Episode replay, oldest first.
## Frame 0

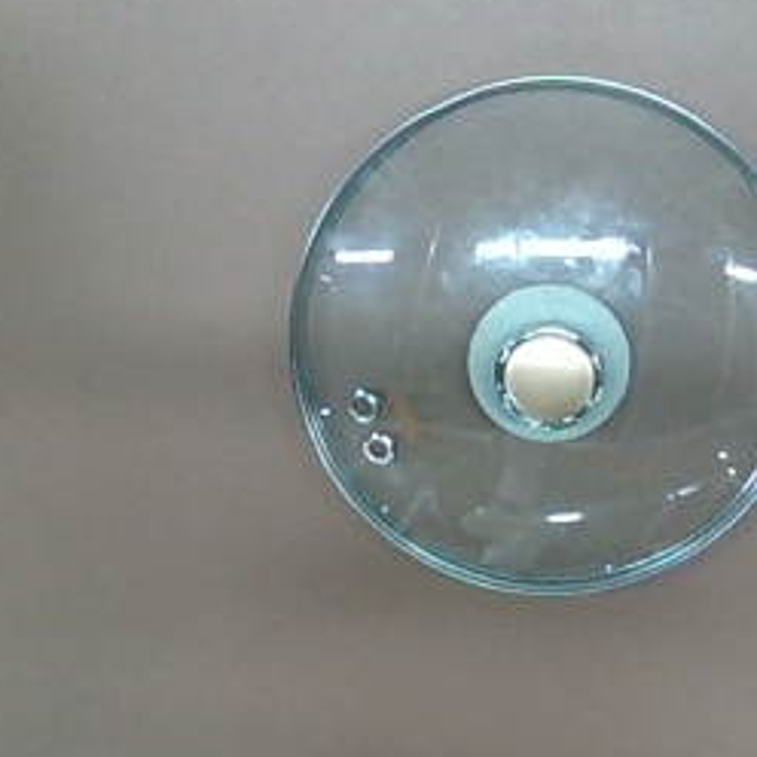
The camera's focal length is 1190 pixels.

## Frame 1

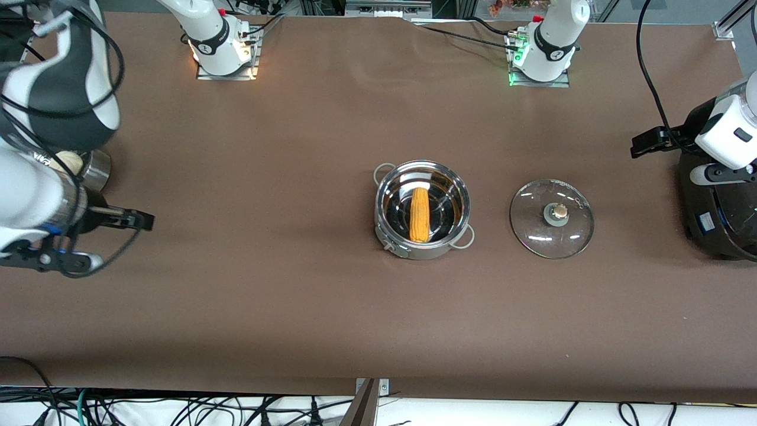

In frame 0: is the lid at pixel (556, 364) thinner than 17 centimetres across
no
